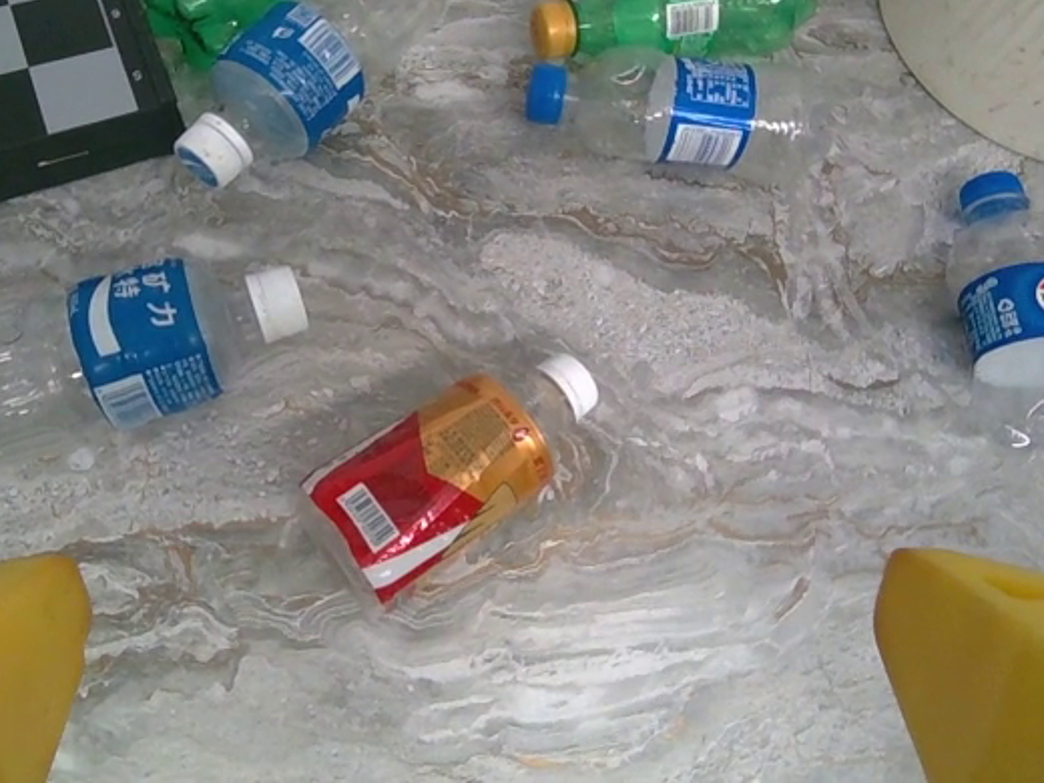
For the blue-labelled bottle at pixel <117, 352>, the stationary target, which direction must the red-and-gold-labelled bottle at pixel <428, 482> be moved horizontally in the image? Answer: left
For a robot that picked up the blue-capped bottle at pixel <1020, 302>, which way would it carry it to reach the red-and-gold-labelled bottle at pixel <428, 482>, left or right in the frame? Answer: left
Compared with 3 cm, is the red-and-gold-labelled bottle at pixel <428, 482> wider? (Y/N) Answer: Y
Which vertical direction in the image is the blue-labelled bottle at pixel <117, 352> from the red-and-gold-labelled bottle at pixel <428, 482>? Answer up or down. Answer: up
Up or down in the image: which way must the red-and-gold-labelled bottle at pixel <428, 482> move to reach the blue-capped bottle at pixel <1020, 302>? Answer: up
